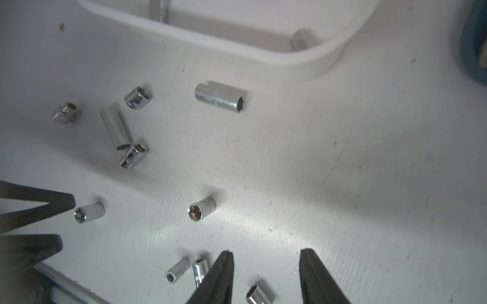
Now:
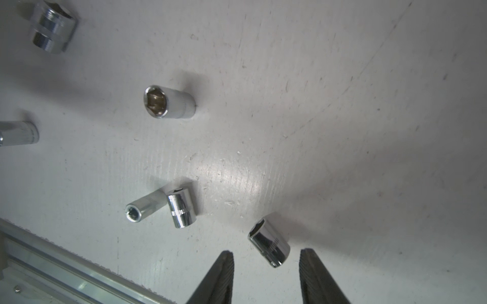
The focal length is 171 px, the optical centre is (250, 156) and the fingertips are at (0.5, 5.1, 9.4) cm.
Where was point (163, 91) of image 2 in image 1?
[199, 207]
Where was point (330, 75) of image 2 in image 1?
[295, 198]
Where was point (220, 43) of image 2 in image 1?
[233, 174]
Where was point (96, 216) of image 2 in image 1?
[135, 274]
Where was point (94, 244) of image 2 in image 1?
[128, 296]
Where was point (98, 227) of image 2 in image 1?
[135, 282]
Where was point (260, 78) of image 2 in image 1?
[255, 195]
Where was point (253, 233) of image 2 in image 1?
[249, 294]
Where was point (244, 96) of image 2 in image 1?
[246, 203]
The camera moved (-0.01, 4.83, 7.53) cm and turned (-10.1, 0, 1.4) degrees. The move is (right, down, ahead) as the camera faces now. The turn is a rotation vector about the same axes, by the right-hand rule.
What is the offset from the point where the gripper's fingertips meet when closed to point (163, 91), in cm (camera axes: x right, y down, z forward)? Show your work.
In image 1: (199, 207)
Lens distortion: small, but non-square pixels can throw off triangulation
Estimated depth ≈ 9.0 cm
Right of the camera ≈ -4.6 cm
Down from the camera ≈ -3.2 cm
Offset = (right, down, depth) - fingertips = (-4.6, -3.2, 9.0) - (0.5, 5.1, 9.4) = (-5.1, -8.3, -0.4) cm
Would closing now pinch that exact spot? no
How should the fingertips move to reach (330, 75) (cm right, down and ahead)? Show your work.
In image 1: (295, 198)
Lens distortion: small, but non-square pixels can throw off triangulation
Estimated depth ≈ 9.2 cm
Right of the camera ≈ 4.3 cm
Down from the camera ≈ -4.1 cm
Offset = (right, down, depth) - fingertips = (4.3, -4.1, 9.2) - (0.5, 5.1, 9.4) = (3.8, -9.2, -0.2) cm
Would closing now pinch that exact spot? no
